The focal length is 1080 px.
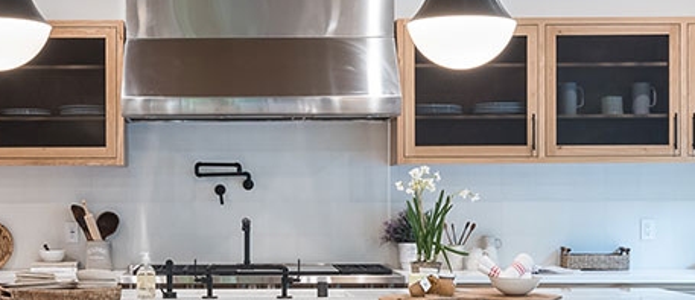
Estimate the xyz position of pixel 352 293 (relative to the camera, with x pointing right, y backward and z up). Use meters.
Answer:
(0.02, -3.81, -0.51)

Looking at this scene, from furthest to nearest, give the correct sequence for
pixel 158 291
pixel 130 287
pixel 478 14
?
pixel 130 287 > pixel 158 291 > pixel 478 14

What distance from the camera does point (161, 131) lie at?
210 inches

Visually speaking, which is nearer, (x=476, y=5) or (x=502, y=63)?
(x=476, y=5)

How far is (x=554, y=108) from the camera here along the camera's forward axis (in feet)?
16.9

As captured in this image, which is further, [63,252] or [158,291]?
[63,252]

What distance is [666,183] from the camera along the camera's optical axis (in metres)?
5.51

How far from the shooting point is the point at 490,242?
17.5 feet

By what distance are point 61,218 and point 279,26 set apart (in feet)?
4.82

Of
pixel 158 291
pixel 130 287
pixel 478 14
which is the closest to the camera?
pixel 478 14

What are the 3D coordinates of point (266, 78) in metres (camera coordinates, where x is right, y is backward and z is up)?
(-0.36, -4.85, 0.32)

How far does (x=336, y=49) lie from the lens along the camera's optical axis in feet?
16.2

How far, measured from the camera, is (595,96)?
5.18m

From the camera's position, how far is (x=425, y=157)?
16.7 feet

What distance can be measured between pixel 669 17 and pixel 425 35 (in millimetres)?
2570

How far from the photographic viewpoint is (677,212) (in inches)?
217

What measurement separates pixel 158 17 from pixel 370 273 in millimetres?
1526

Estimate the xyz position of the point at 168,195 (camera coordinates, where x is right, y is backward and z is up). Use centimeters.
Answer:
(-90, -535, -23)

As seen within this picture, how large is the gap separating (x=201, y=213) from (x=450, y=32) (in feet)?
8.59

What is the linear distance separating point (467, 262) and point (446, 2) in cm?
244

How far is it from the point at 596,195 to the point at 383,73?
4.40 ft

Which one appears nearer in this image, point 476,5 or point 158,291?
point 476,5

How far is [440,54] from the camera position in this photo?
3.10 m
